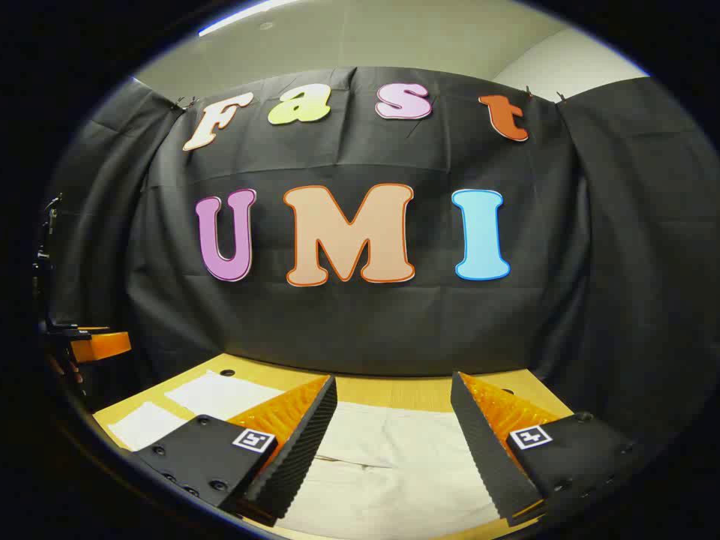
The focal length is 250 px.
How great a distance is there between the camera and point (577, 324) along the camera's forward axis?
51.7 cm

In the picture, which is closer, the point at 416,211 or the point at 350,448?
the point at 350,448

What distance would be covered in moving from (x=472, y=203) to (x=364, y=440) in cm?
64.2

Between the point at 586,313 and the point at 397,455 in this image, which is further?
the point at 586,313

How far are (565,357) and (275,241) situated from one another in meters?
0.998

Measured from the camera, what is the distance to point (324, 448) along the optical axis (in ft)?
1.038

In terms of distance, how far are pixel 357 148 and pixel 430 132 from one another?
0.658ft

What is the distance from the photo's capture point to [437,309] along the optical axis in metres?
0.574

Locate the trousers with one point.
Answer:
(399,466)

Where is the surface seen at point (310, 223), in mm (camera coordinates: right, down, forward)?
(-124, -129, 569)

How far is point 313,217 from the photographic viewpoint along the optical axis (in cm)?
56.6

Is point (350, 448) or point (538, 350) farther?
point (538, 350)

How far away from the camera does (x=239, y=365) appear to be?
2.096 feet

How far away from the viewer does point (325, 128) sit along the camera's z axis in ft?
1.798

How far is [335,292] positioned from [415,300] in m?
0.201

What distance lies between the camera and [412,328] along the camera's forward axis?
23.36 inches

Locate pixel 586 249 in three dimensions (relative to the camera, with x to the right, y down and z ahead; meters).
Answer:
(0.680, -0.080, 0.483)

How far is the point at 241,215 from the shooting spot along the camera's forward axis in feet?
1.899
